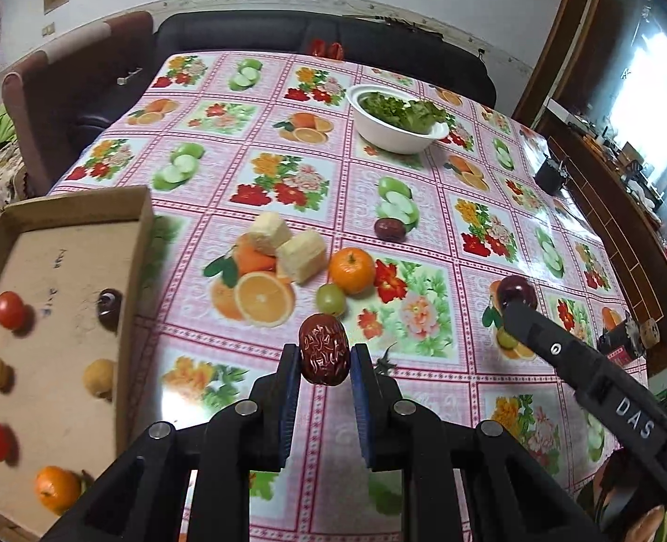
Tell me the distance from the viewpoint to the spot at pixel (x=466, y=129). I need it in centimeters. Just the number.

46.0

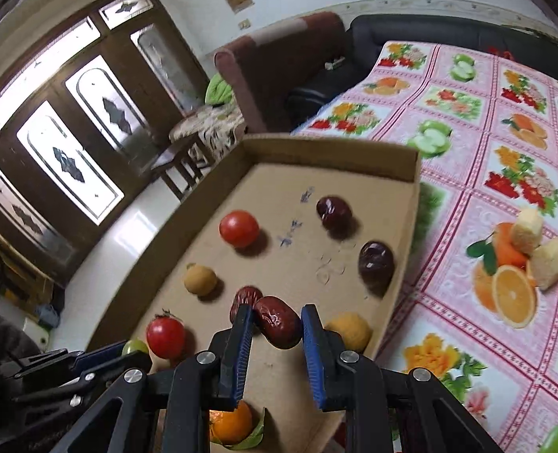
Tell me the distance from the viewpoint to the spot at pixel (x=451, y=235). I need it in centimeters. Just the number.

15.9

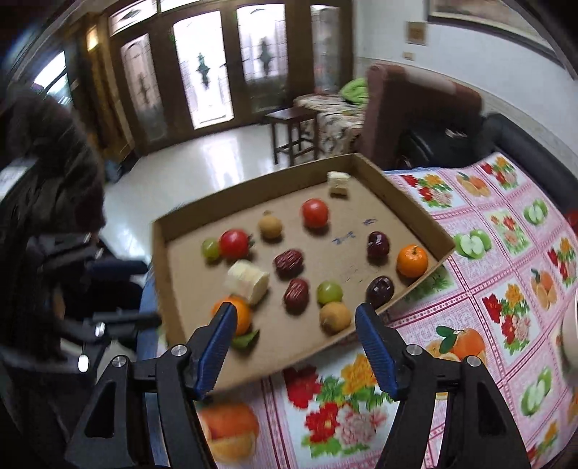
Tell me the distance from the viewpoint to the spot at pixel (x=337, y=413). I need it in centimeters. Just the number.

14.5

